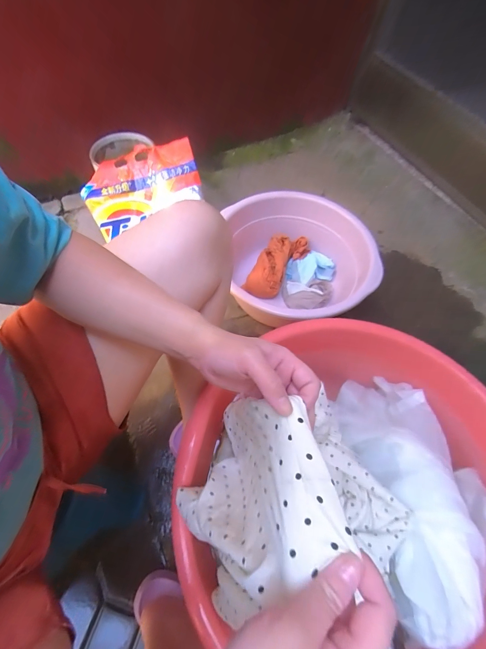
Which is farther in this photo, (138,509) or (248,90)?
(248,90)

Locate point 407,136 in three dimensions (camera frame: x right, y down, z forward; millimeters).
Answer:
(584, -667, 1047)

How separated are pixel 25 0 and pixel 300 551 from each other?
1492mm

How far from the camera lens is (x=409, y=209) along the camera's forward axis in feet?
3.344

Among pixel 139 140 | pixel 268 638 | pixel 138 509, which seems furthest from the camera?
pixel 139 140

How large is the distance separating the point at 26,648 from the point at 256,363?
1.028 feet

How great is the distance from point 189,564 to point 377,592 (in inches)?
12.75

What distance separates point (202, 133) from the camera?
40.38 inches

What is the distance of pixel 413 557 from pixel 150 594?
0.433 metres

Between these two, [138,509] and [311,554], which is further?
[138,509]

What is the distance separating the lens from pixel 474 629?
0.408m

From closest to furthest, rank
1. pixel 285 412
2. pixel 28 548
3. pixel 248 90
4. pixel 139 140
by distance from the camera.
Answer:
pixel 285 412, pixel 28 548, pixel 248 90, pixel 139 140

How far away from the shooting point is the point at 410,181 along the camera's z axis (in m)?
1.046

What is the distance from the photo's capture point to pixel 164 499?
616mm

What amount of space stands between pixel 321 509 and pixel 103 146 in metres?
1.140

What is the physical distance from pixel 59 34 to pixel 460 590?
1657 mm

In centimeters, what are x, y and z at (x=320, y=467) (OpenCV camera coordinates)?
(6.0, 11.1, 22.9)

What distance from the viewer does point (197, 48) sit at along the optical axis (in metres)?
0.725

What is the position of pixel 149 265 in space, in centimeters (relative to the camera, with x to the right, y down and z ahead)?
(-13.6, -8.5, 42.7)

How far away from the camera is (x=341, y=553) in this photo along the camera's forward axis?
0.652 ft

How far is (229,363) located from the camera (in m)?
0.281

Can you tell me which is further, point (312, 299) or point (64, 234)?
point (312, 299)

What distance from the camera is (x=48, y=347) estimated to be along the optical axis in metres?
0.363
